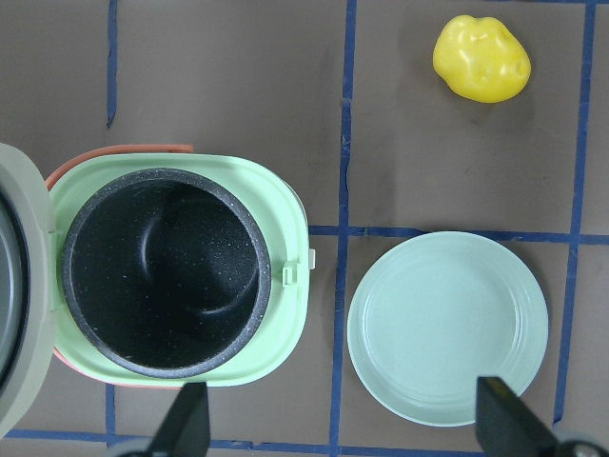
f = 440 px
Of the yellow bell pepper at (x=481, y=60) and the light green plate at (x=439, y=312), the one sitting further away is the light green plate.
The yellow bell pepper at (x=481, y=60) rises 0.049 m from the tabletop.
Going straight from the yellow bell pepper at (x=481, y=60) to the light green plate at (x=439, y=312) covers 0.250 m.
